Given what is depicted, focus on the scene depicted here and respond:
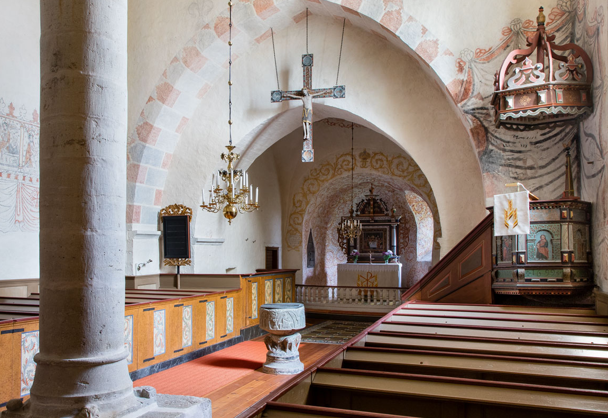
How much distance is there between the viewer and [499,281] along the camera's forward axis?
6.78 metres

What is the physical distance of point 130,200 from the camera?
32.3 feet

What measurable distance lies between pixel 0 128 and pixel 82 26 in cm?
604

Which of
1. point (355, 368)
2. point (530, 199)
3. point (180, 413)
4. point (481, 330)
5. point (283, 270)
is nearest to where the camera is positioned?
point (180, 413)

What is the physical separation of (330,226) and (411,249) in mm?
2796

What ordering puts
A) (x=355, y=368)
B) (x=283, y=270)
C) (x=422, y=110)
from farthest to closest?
(x=283, y=270) → (x=422, y=110) → (x=355, y=368)

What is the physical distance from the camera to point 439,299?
771 centimetres

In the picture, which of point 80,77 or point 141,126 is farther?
point 141,126

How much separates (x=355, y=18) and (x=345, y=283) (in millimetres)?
8044

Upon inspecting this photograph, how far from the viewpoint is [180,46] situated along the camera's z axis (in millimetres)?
9830

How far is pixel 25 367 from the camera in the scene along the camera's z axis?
5.13 m

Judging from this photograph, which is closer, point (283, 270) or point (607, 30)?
point (607, 30)

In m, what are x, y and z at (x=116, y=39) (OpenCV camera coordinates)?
(-0.99, -0.89, 2.77)

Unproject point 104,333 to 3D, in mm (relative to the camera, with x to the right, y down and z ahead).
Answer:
(-978, 610, 2588)

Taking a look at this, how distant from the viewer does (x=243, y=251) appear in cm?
1244

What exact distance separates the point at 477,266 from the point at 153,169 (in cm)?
617

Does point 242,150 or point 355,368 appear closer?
point 355,368

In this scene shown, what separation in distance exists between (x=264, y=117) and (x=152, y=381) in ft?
17.9

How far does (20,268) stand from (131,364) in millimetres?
2729

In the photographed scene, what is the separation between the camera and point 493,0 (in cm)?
793

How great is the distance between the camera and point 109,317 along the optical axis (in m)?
2.62

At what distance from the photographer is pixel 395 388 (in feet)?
10.6

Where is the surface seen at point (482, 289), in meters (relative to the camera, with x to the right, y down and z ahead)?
(2.34, 1.05, 7.05)
